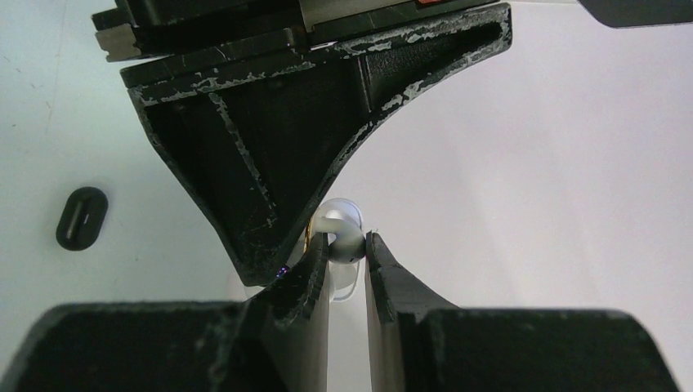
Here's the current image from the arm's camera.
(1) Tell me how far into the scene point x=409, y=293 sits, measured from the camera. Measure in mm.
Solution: 81
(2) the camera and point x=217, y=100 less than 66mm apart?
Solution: no
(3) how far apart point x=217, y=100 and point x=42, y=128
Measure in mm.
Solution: 334
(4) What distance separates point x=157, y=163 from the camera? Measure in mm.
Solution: 467
